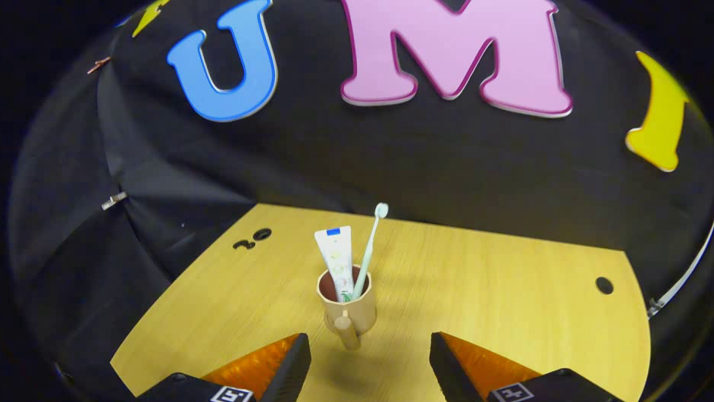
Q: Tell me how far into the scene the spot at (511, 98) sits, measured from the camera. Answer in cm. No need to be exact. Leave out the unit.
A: 28
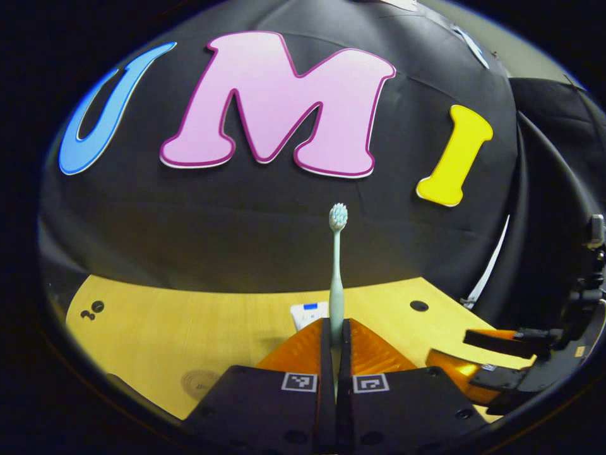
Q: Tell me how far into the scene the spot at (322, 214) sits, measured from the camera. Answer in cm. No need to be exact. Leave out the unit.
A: 38
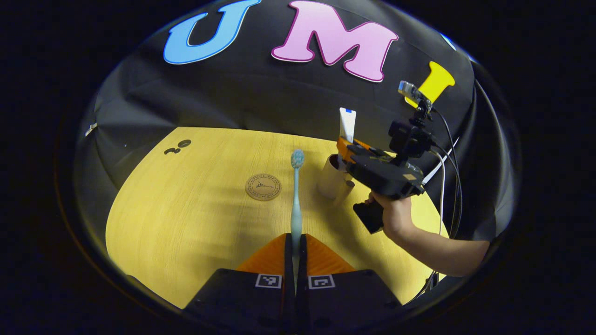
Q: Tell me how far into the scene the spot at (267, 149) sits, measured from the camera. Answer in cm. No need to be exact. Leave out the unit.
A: 49
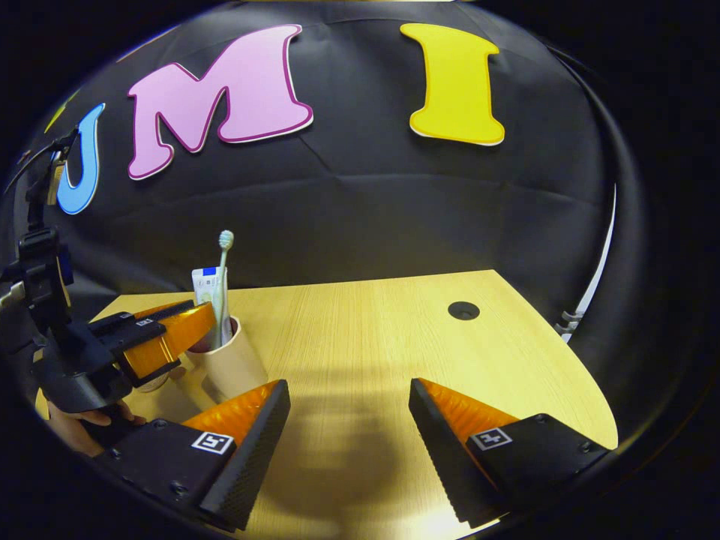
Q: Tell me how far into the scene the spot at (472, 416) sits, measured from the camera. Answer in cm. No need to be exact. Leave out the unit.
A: 8
